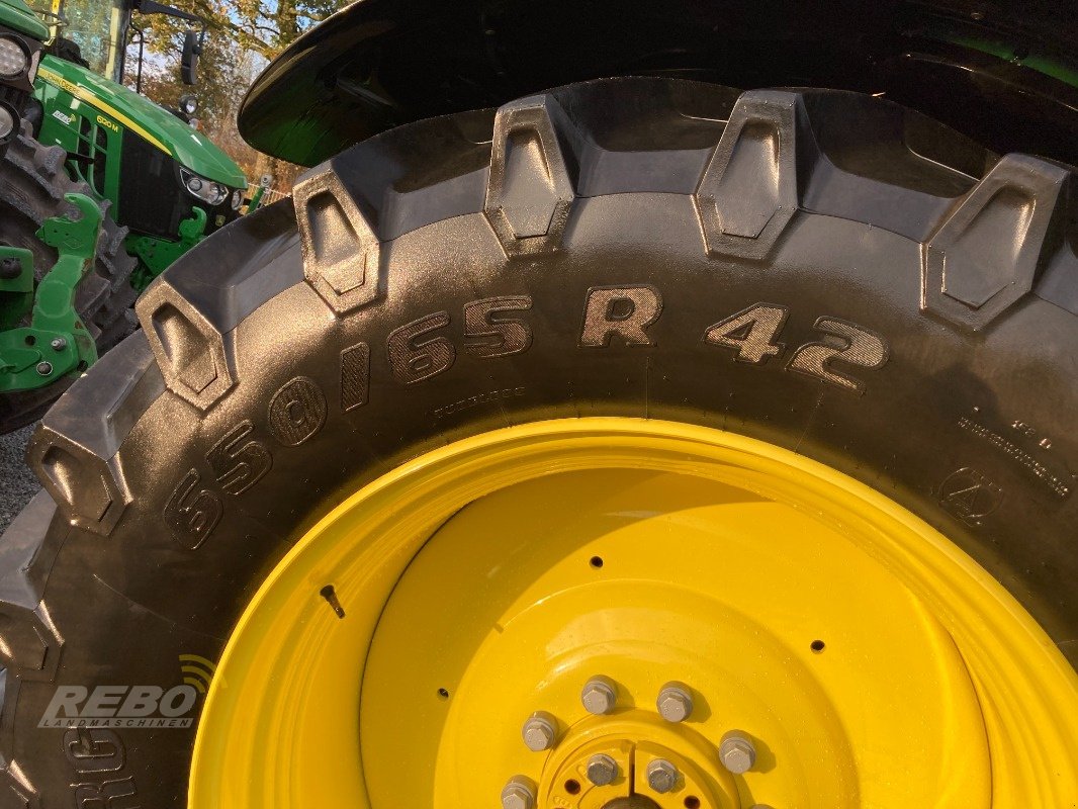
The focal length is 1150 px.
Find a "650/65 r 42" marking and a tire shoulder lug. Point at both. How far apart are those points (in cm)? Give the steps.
"650/65 r 42" marking: at (491, 344), depth ≈ 149.8 cm
Tire shoulder lug: at (992, 243), depth ≈ 134.9 cm
Difference across the image ≈ 60.1 cm
Depth difference = 149.8 - 134.9 = 14.9 cm
Total distance = √(difference across the image² + depth difference²) = √(60.1² + 14.9²) = 61.9 cm
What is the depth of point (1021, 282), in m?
1.33
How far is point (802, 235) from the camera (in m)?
1.40
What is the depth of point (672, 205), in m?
1.44
